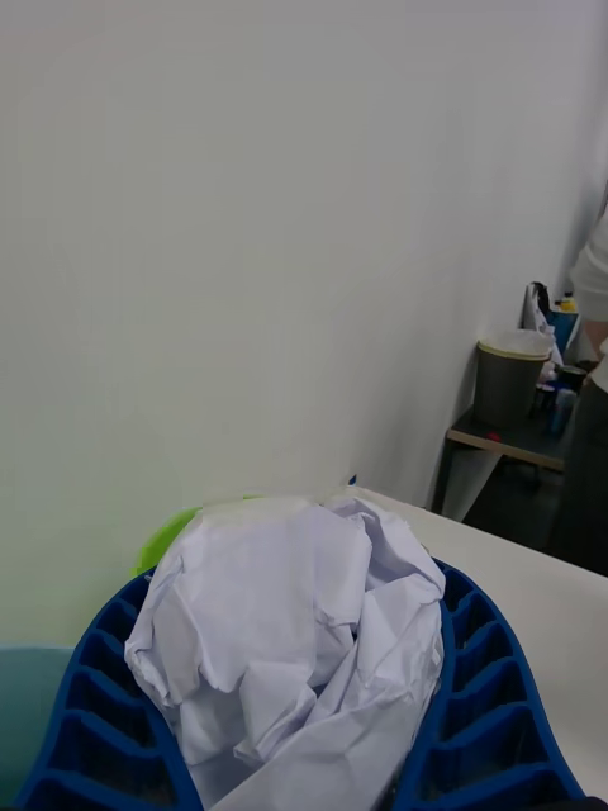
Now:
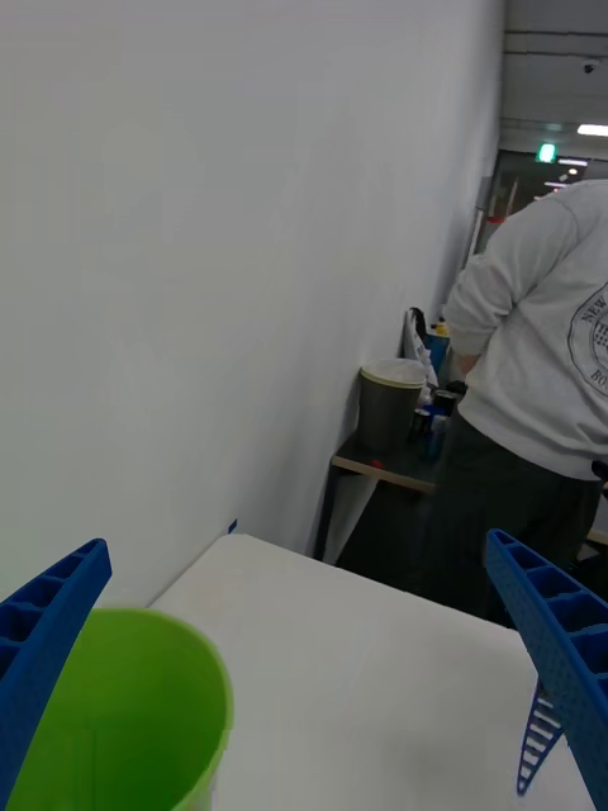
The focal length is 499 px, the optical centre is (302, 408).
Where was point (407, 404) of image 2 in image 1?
[529, 377]
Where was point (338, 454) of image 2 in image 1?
[454, 428]
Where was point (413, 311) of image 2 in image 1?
[535, 285]
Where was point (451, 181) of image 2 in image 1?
[580, 143]
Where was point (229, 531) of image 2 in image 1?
[350, 483]
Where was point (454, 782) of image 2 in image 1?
[584, 719]
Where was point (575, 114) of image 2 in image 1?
out of view
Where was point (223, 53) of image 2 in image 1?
[352, 13]
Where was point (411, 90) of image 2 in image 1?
[536, 42]
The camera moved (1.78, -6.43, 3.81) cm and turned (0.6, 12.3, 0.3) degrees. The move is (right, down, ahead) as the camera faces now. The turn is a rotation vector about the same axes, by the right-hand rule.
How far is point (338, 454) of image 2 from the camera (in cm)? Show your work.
Match in image 1: (454, 428)
Lens distortion: small
Without the rotation = (454, 428) rotated by (-0.6, -12.3, -0.3) degrees = (343, 432)
Disparity in y = 432 - 454 = -22 px
Pixels from centre = 432 - 408 = 24 px
Depth = (focal length × move down - pixels from centre × move ahead) / disparity = (499 × (-6.43) - 24 × 3.81) / (-22) = (-3208.57 - 91.44) / (-22) = -3300.01 / (-22) = 150.0 cm
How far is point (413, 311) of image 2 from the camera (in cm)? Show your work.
Match in image 1: (535, 285)
Lens distortion: small
Without the rotation = (535, 285) rotated by (-0.6, -12.3, -0.3) degrees = (414, 298)
Disparity in y = 298 - 311 = -13 px
Pixels from centre = 298 - 408 = -110 px
Depth = (focal length × move down - pixels from centre × move ahead) / disparity = (499 × (-6.43) - (-110) × 3.81) / (-13) = (-3208.57 - (-419.1)) / (-13) = -2789.47 / (-13) = 214.6 cm
